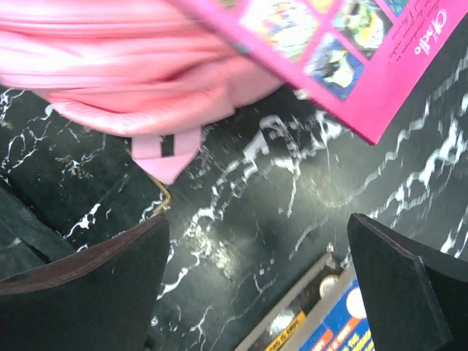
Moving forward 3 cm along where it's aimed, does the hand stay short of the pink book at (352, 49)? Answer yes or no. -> yes
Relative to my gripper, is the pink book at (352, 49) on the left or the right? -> Right, I think.
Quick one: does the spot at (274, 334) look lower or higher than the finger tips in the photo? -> The spot at (274, 334) is lower in the photo.
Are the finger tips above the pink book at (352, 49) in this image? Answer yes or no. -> No.
